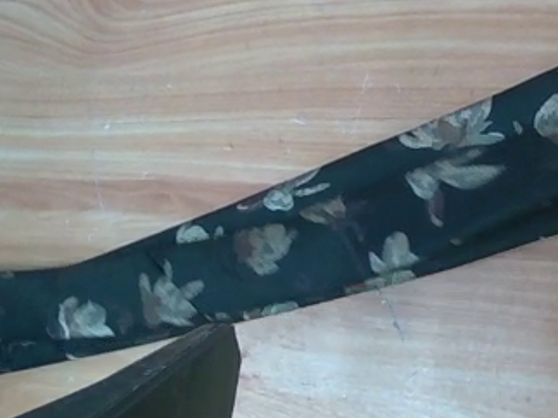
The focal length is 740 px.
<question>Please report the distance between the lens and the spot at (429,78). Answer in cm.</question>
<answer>~26.0 centimetres</answer>
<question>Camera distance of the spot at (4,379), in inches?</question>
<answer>~14.0 inches</answer>
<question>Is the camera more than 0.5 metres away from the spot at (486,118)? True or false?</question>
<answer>false</answer>
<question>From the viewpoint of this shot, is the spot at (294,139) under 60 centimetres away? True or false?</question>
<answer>true</answer>
